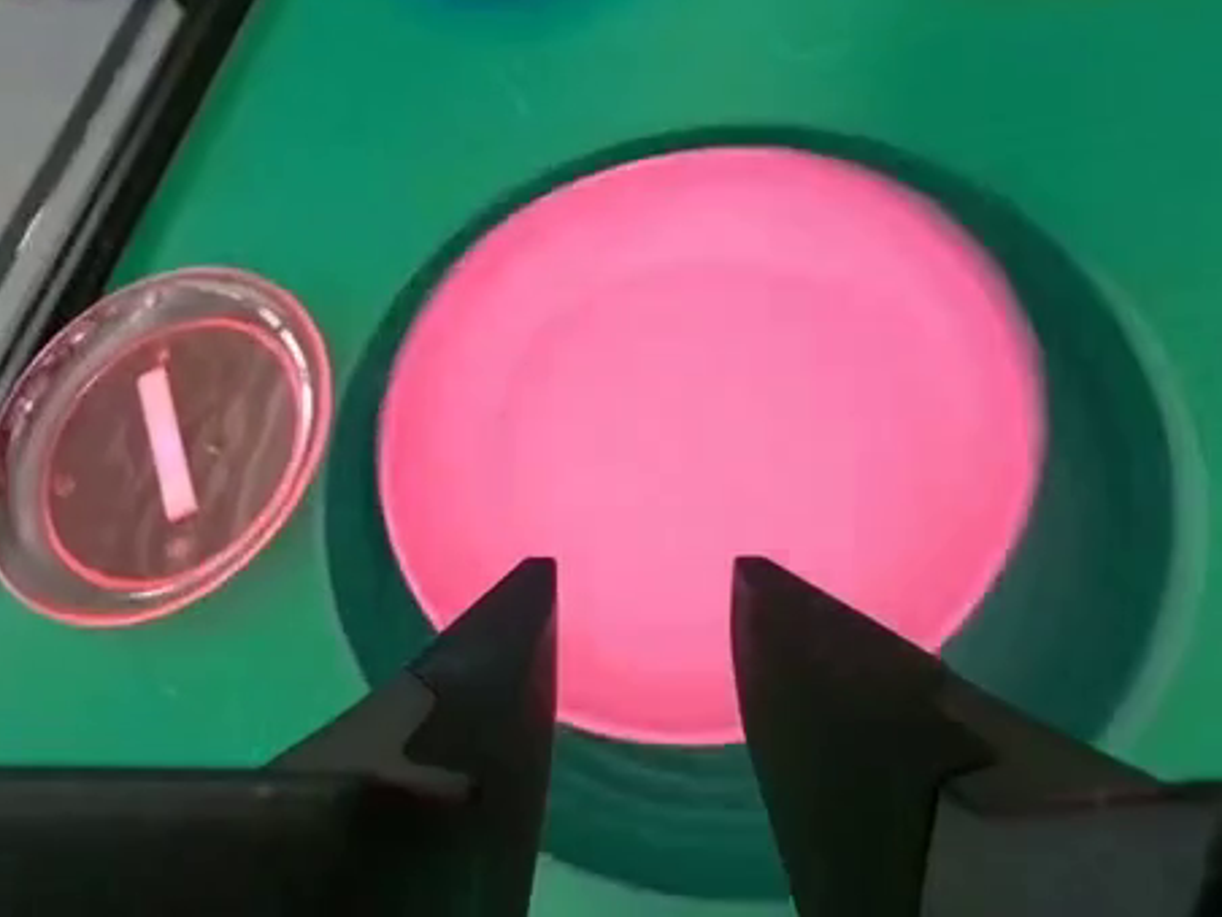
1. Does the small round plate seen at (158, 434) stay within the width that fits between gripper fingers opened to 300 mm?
yep
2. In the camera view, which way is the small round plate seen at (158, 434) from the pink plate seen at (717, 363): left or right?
left
